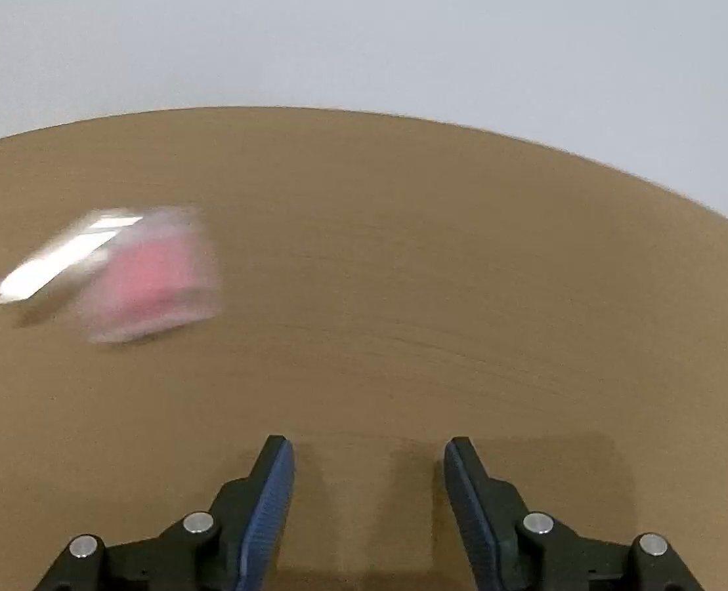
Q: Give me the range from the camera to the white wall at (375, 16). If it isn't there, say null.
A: 317 mm
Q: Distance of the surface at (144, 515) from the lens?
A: 101 mm
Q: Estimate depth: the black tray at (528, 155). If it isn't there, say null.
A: null
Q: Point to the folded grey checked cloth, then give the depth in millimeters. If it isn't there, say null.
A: null
